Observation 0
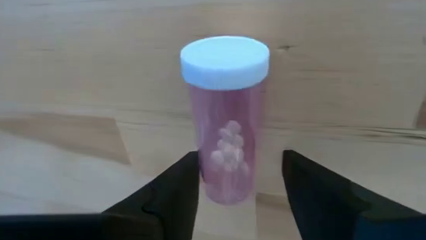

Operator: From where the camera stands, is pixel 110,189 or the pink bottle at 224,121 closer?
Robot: the pink bottle at 224,121
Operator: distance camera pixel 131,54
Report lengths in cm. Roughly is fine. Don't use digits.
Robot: ten centimetres
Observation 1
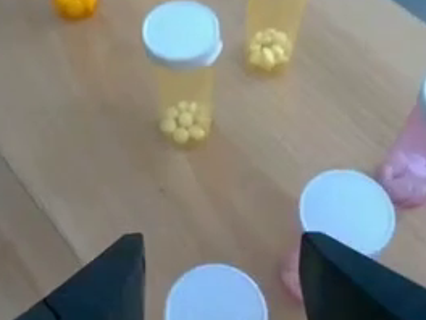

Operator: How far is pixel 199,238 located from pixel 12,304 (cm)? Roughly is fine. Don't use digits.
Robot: nineteen centimetres
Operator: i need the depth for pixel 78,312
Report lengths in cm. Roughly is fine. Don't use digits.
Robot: seven centimetres
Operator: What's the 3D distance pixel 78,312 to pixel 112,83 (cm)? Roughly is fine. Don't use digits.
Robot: eighteen centimetres
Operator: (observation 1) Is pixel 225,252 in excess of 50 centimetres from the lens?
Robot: no
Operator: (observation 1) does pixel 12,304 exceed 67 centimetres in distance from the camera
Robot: no
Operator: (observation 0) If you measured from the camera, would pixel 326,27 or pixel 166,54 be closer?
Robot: pixel 326,27
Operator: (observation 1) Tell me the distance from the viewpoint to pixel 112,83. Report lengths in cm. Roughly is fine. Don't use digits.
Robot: twenty-four centimetres
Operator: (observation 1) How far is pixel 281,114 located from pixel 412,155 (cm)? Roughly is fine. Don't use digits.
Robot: six centimetres
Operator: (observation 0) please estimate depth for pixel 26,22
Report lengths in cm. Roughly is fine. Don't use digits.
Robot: eleven centimetres
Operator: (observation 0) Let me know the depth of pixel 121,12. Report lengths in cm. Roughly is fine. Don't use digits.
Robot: nine centimetres
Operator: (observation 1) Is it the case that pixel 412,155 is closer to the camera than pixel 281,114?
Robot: yes
